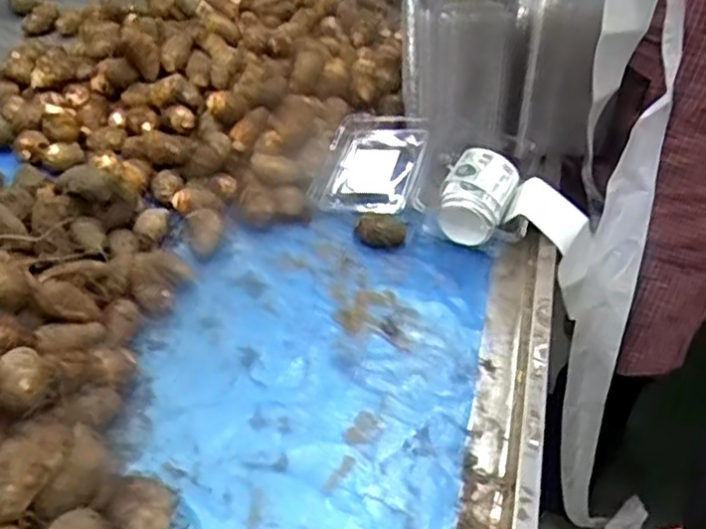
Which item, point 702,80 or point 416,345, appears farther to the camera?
point 702,80

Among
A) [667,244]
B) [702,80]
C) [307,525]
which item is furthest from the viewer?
[667,244]

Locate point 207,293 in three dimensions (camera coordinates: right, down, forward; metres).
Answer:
(-0.156, 0.031, 0.759)

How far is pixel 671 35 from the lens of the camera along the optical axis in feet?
2.248

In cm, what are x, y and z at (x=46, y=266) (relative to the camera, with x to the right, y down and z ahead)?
(-30.4, 0.2, 70.4)

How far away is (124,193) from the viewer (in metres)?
0.775

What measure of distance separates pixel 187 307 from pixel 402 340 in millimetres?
227

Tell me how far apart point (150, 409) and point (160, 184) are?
11.54 inches

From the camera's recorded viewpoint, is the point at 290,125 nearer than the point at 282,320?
No

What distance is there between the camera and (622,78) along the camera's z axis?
853 millimetres

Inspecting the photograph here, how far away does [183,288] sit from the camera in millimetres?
749

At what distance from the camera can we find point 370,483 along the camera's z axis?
615 mm

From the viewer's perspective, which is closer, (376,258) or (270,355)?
(270,355)

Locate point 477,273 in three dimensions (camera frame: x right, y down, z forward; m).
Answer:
(0.141, 0.011, 0.800)

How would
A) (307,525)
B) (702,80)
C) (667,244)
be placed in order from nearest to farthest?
1. (307,525)
2. (702,80)
3. (667,244)

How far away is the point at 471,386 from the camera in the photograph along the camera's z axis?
2.274 ft

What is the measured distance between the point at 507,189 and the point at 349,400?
30.2cm

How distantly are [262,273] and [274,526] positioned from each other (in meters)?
0.288

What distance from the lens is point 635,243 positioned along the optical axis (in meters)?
0.837

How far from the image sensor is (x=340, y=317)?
751 millimetres

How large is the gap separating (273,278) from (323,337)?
0.322 ft

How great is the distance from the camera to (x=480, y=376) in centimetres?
70.1

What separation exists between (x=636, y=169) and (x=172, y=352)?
1.793 feet
